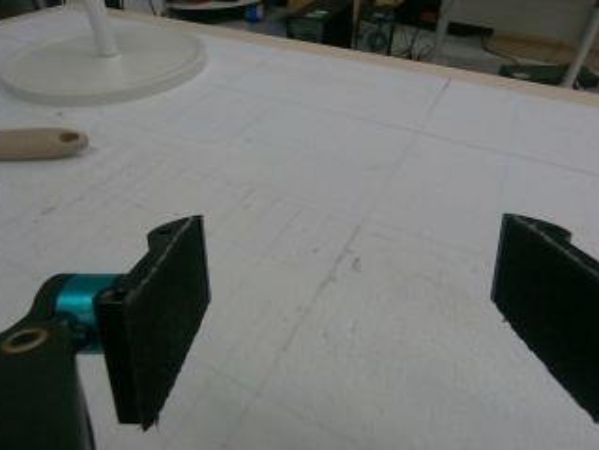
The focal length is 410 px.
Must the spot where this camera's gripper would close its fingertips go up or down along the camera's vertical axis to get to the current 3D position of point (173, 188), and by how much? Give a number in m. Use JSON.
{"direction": "up", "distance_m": 0.031}

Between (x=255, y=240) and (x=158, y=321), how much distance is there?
16.7cm

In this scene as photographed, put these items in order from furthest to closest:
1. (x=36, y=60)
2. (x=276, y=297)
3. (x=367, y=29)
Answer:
(x=367, y=29) > (x=36, y=60) > (x=276, y=297)

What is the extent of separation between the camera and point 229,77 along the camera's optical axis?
425 millimetres

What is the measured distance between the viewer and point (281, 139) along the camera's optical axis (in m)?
0.330

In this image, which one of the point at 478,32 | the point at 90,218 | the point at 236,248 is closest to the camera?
the point at 236,248

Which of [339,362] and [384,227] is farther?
[384,227]

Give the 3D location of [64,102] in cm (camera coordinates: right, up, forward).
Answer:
(-21.5, 11.2, 37.4)

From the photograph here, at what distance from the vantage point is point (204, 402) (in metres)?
0.170

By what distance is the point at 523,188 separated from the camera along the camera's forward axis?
28.1 centimetres

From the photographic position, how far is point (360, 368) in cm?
18.1

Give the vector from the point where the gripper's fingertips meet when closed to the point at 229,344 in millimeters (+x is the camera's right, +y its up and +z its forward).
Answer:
(-44, -49, 78)

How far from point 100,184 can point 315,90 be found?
0.219 metres

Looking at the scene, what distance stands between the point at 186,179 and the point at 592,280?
0.848ft

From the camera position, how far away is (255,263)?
0.750 feet

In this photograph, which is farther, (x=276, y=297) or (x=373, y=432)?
(x=276, y=297)

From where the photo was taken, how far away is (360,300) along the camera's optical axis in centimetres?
20.9

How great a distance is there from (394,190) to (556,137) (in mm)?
168

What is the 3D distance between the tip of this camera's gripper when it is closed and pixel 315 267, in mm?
115

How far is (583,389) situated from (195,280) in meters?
0.082

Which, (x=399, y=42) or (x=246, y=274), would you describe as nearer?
(x=246, y=274)

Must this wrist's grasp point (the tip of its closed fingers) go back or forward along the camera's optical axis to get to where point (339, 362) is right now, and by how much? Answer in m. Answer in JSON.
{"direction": "forward", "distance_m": 0.071}

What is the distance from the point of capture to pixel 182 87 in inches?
16.09

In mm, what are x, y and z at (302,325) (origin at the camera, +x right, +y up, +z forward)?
(1, -49, 198)

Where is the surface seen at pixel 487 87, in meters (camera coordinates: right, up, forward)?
(0.192, 0.141, 0.409)

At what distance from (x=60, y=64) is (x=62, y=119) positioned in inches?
4.28

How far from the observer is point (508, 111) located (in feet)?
1.209
